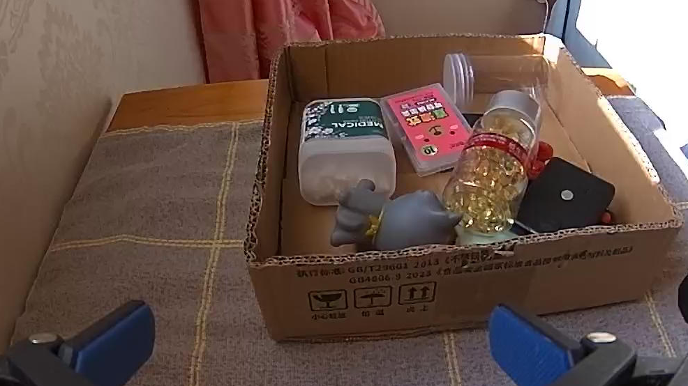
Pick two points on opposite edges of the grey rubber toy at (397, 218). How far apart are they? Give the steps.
Actual size ≈ 7.0 cm
Endpoints: (337, 211), (456, 225)
Size in the image = √((456 - 337)² + (225 - 211)²) = 120 px
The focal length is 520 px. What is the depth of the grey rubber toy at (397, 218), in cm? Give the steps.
Depth = focal length · actual size / size in the image = 520 · 7.0 / 120 = 30.3 cm
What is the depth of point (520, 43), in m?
0.437
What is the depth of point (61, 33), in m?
0.423
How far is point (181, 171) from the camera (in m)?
0.424
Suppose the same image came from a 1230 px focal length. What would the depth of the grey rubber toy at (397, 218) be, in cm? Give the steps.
Depth = focal length · actual size / size in the image = 1230 · 7.0 / 120 = 71.8 cm
